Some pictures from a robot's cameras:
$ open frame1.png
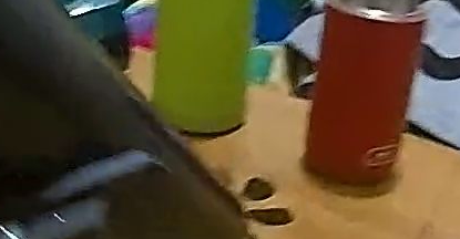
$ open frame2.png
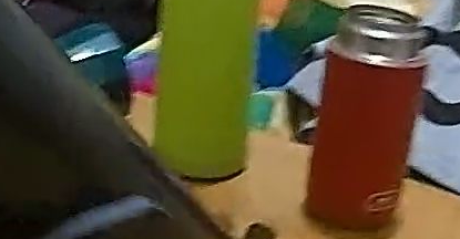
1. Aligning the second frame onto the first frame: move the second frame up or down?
Up.
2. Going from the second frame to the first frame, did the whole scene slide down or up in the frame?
Up.
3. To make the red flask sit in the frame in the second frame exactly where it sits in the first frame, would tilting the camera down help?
Yes.
